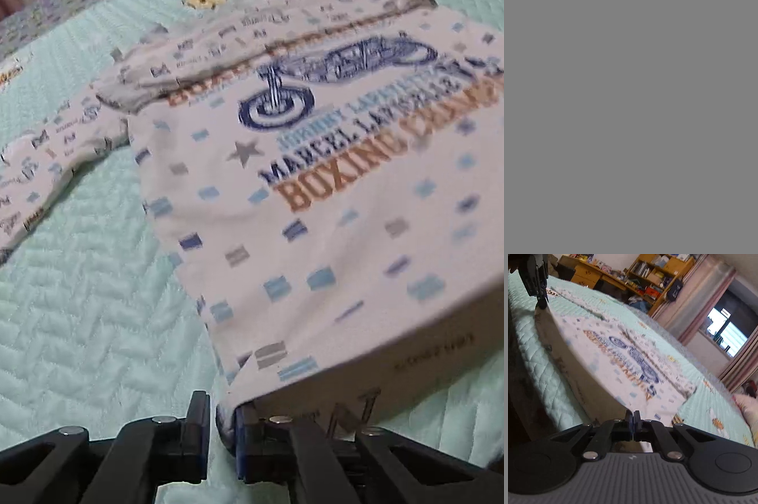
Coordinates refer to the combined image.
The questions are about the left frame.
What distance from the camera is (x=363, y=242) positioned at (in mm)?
216

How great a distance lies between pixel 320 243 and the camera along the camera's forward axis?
222 millimetres

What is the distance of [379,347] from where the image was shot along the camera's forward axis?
0.17 m

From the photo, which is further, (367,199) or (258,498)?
(367,199)

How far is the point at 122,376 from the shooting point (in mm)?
203

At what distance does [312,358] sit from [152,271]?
112 millimetres

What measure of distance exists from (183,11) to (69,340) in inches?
19.44

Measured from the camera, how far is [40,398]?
0.20 meters

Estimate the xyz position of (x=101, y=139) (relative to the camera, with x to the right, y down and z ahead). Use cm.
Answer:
(-12.1, -9.5, 32.5)

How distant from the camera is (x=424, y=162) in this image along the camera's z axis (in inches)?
9.39

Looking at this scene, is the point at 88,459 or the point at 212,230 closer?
the point at 88,459

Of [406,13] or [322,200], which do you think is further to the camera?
[406,13]

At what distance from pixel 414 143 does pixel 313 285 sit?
0.12m

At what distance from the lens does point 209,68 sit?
359mm

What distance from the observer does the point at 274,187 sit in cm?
25.2

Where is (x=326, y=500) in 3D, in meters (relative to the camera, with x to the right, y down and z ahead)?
(0.013, 0.042, 0.062)

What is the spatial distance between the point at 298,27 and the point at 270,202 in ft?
0.82
